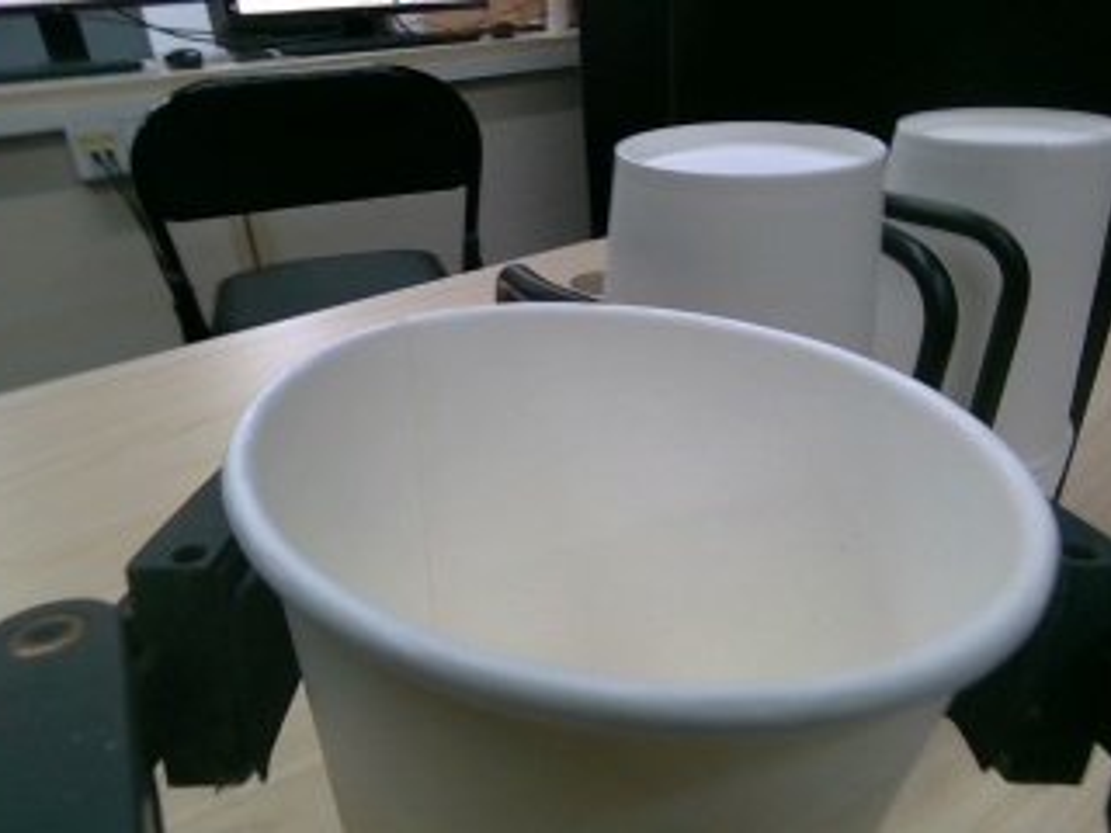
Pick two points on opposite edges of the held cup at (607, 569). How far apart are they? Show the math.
True size ~ 6.4 cm
Edges: (258, 569), (1053, 569)
Apparent size = 1053 - 258 = 795 px
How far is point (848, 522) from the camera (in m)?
0.089
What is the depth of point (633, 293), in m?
0.156
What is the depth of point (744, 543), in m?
0.099
